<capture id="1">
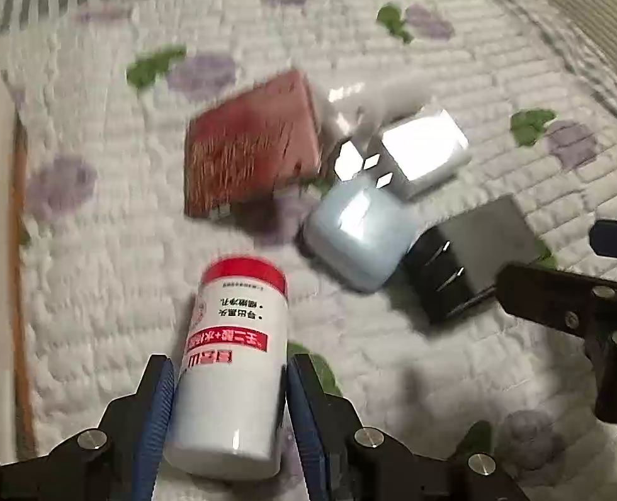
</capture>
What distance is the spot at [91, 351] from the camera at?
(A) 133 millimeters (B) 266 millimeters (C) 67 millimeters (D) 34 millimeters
(A) 133 millimeters
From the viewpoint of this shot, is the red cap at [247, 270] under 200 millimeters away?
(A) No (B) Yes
(B) Yes
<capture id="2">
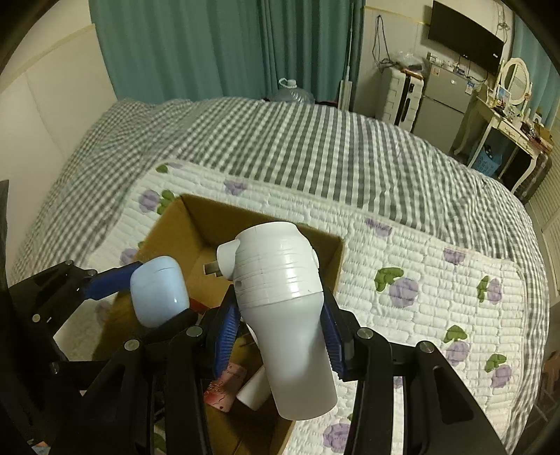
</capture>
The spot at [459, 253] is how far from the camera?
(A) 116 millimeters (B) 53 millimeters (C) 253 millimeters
(C) 253 millimeters
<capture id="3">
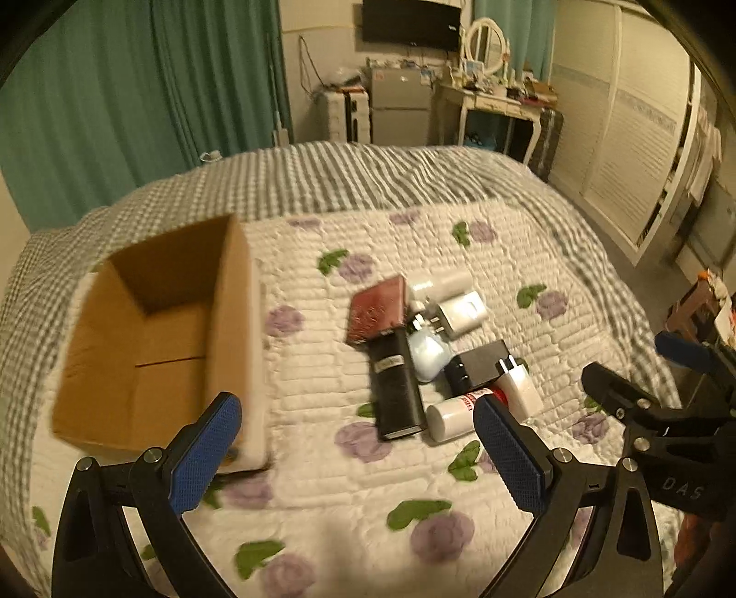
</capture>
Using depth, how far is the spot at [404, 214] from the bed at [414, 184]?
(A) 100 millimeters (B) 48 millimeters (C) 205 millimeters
(A) 100 millimeters
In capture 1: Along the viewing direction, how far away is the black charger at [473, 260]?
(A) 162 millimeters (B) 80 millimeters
(A) 162 millimeters
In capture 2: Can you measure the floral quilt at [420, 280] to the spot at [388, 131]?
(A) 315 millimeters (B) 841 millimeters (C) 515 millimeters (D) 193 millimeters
(A) 315 millimeters
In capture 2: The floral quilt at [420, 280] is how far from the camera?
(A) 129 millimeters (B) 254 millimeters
(B) 254 millimeters
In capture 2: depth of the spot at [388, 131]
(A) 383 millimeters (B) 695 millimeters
(A) 383 millimeters
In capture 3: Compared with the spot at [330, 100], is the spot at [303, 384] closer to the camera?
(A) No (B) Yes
(B) Yes
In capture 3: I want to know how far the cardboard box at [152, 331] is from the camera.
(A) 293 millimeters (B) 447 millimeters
(A) 293 millimeters
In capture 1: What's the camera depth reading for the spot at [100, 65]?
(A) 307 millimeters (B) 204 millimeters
(B) 204 millimeters
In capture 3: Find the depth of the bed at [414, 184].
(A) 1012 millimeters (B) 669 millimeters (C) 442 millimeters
(C) 442 millimeters
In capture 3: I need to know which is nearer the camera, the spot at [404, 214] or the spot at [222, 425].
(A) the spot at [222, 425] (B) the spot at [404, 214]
(A) the spot at [222, 425]
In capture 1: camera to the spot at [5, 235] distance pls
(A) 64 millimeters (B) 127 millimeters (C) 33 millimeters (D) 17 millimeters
(B) 127 millimeters
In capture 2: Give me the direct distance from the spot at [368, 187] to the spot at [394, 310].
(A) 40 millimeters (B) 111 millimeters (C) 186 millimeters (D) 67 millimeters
(C) 186 millimeters
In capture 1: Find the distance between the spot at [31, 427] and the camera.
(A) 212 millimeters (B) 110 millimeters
(B) 110 millimeters
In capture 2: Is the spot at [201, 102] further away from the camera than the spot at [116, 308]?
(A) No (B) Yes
(B) Yes
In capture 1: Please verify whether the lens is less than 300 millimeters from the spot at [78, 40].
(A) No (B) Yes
(B) Yes
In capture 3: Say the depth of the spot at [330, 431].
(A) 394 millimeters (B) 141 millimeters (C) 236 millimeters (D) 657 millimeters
(C) 236 millimeters
